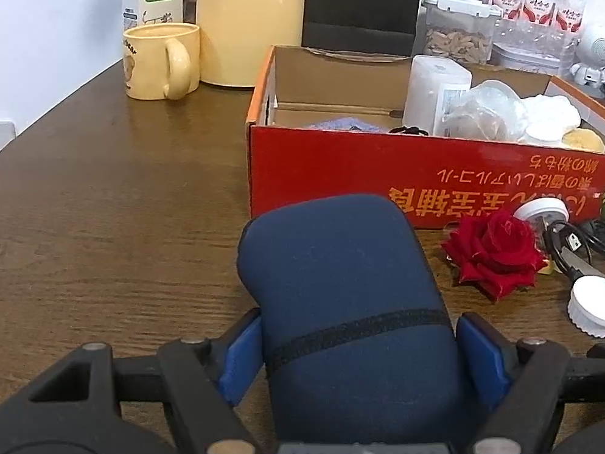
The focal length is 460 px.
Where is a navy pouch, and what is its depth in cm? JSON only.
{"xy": [344, 288], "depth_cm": 14.5}
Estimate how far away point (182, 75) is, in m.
0.444
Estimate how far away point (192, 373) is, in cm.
8.3
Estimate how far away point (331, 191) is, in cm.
28.7
